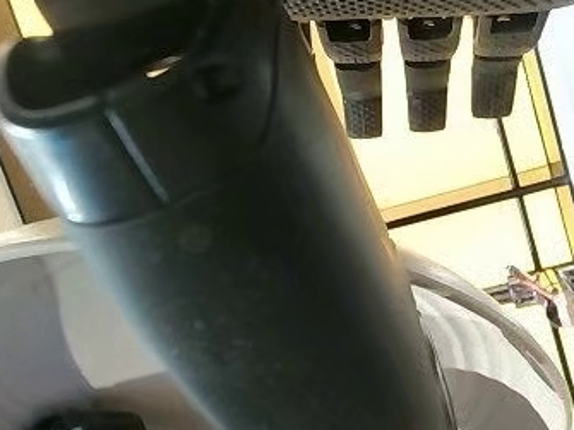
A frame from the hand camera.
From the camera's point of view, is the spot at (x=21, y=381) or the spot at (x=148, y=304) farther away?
It would be the spot at (x=21, y=381).
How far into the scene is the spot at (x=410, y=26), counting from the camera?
About 133 millimetres.
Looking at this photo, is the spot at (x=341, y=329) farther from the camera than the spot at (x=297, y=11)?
Nope.
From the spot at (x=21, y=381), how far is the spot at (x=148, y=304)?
roughly 151 millimetres
